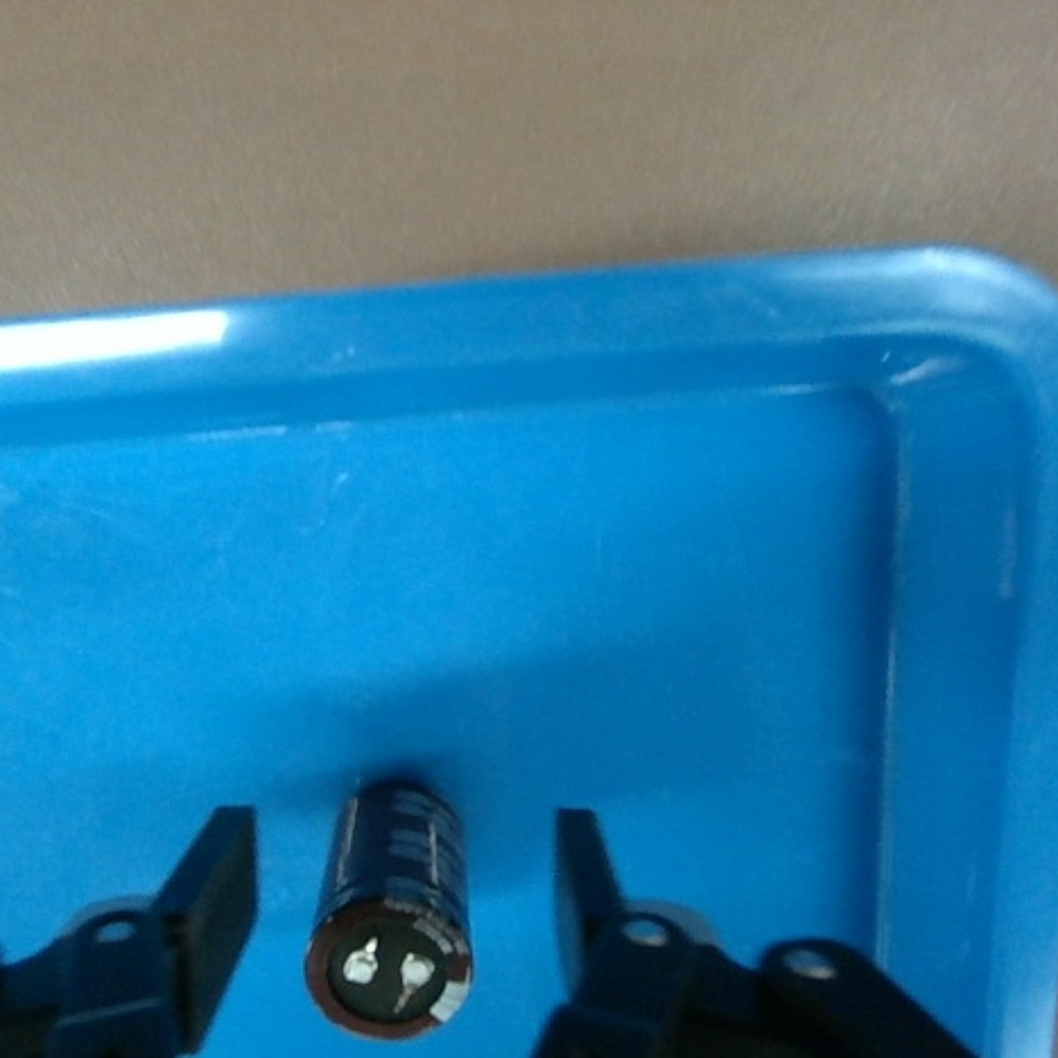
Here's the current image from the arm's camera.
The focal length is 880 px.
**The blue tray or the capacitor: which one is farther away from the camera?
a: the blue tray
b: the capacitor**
a

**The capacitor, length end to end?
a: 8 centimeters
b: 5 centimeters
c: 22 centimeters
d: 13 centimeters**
b

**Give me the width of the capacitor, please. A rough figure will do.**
3 centimeters

